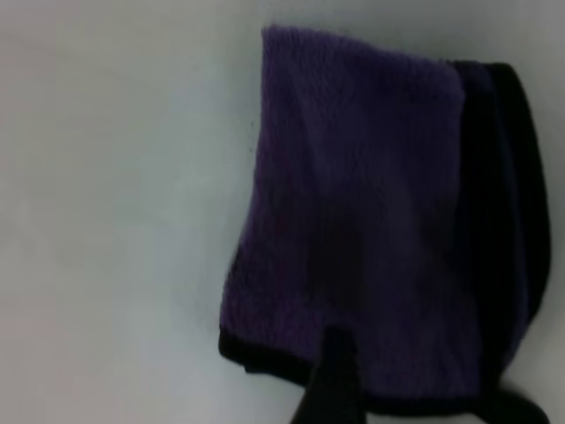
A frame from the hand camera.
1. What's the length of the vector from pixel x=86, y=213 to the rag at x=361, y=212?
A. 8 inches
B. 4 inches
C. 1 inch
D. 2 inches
B.
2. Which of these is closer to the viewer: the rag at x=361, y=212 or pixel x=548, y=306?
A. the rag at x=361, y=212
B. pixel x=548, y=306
A.
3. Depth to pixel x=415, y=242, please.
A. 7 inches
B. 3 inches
A.
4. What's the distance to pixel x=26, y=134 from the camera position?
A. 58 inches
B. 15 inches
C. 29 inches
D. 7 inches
D.
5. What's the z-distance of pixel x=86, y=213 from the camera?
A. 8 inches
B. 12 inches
A.
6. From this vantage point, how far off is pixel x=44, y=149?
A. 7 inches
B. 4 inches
A.
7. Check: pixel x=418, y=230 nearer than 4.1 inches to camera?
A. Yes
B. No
B.
